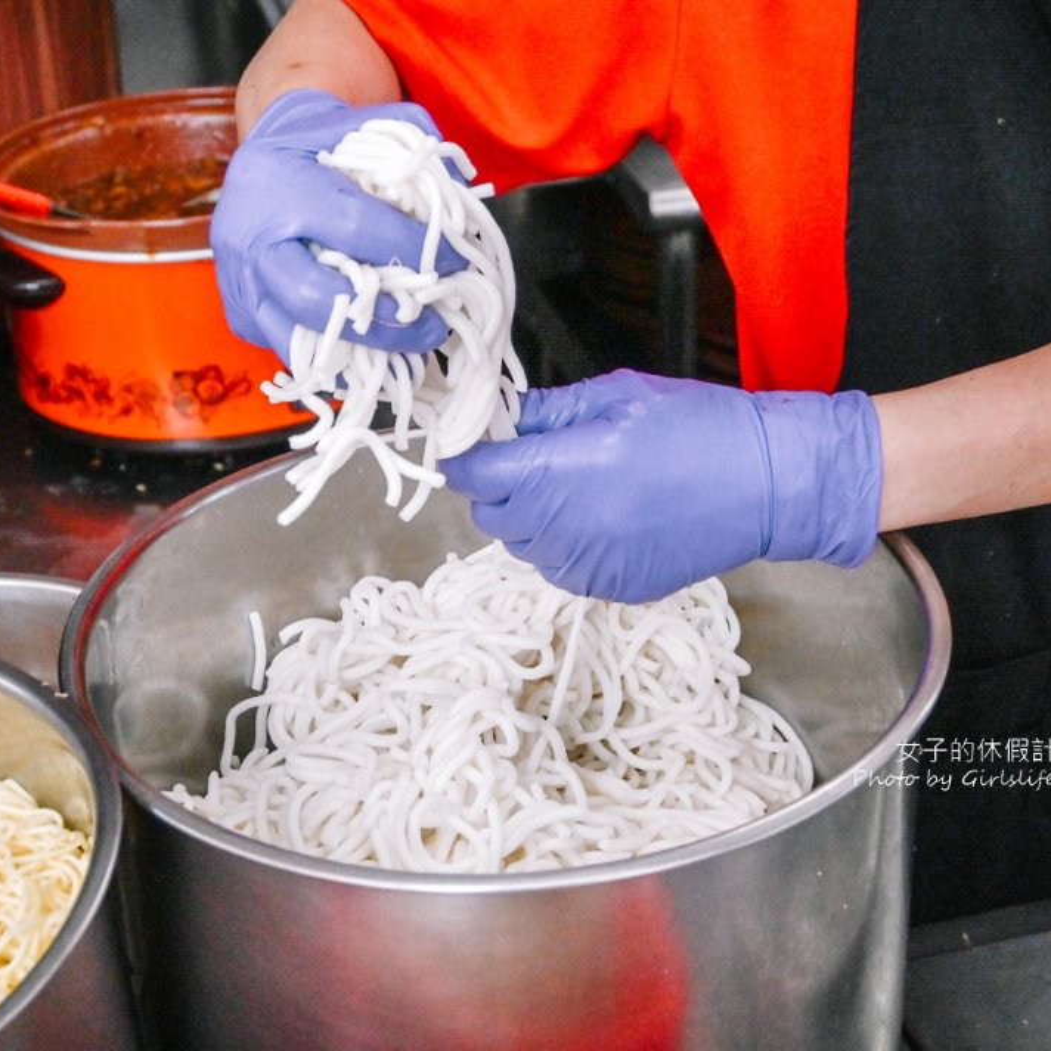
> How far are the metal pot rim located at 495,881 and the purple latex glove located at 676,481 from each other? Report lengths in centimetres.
24.3 cm
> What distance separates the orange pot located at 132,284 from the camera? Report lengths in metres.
1.197 m
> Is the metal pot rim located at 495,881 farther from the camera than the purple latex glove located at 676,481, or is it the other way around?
The purple latex glove
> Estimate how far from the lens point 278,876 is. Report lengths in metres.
0.774 m
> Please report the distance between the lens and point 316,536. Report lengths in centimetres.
104.8 cm
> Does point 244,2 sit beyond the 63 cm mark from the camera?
Yep
